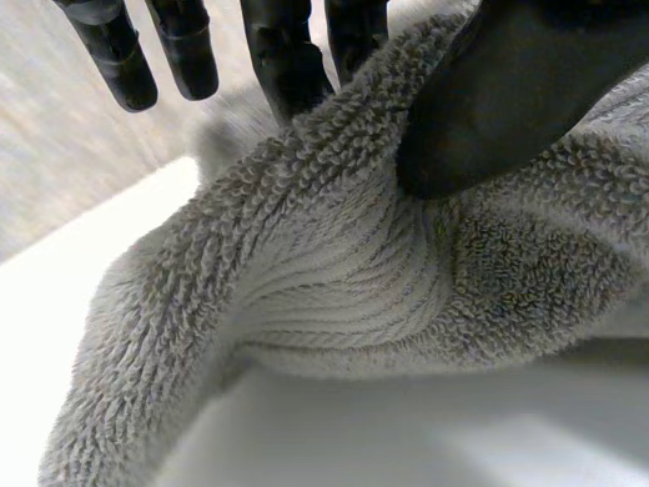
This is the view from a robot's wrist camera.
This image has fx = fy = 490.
The distance from the camera to the spot at [21, 19] is 0.559 m.
Between the spot at [61, 111] and the spot at [170, 79], the distance is 0.137 m.
The camera sees the spot at [170, 79] at a depth of 0.647 m.
The spot at [61, 111] is at a depth of 0.599 m.
The spot at [9, 74] is at a depth of 0.566 m.
The depth of the spot at [137, 187] is 0.640 m.
Straight-line distance, the spot at [137, 201] to the spot at [9, 74]: 0.200 m.
